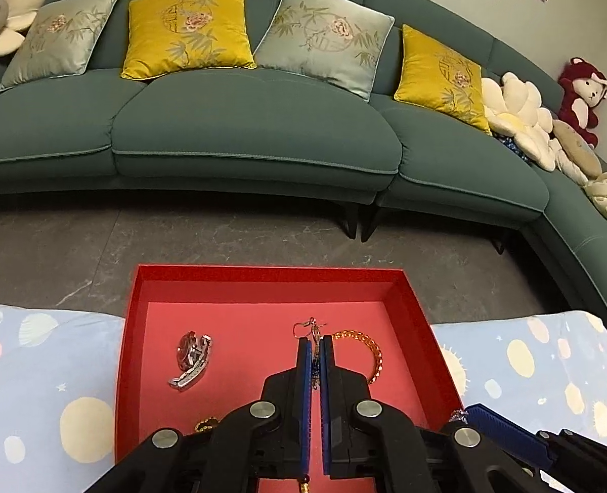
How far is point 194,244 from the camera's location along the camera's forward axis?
0.84 m

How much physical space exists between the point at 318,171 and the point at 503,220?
71.0 centimetres

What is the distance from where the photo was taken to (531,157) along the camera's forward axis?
3.276ft

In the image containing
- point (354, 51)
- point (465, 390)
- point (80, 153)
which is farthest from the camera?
point (354, 51)

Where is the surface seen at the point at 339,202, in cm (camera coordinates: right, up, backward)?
(10.0, 12.7, -88.1)

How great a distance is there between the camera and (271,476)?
0.06 m

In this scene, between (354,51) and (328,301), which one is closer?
(328,301)

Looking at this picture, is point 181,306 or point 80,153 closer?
point 181,306

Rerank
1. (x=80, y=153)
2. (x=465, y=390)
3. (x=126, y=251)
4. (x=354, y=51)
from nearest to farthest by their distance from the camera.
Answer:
(x=465, y=390) → (x=80, y=153) → (x=126, y=251) → (x=354, y=51)

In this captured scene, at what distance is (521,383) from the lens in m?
0.27

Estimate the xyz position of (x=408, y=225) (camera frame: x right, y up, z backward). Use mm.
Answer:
(397, 84, -1145)

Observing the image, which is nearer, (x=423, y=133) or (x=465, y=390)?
(x=465, y=390)

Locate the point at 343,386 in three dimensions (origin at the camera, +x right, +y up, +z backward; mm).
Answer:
(12, -43, -89)

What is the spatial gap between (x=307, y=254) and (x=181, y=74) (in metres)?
0.66

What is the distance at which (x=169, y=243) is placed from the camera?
32.50 inches

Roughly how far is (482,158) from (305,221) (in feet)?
2.01

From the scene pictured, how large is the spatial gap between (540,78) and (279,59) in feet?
4.99

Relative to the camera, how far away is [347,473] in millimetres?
62

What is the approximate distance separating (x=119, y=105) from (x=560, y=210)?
142.5 centimetres

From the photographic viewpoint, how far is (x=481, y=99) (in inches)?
40.61

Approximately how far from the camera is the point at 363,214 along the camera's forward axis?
1016mm

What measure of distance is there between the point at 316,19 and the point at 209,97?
0.51 metres

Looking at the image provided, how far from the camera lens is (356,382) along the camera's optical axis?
3.57 inches
